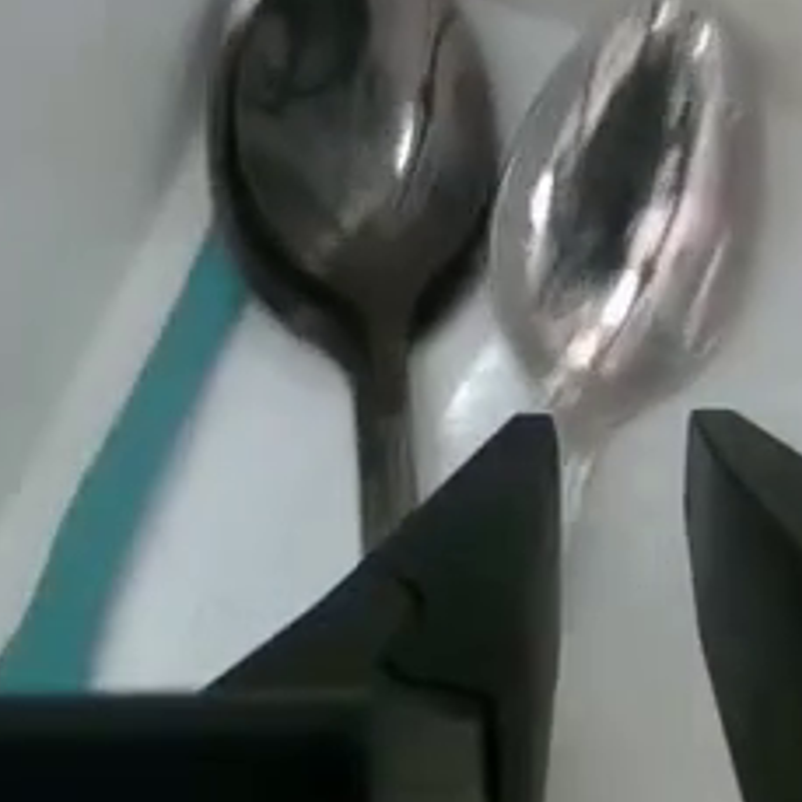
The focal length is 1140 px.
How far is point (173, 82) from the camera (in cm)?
17.3
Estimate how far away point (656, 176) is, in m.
0.164
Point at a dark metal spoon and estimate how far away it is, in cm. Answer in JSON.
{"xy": [351, 131], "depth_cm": 16.8}
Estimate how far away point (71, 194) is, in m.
0.159
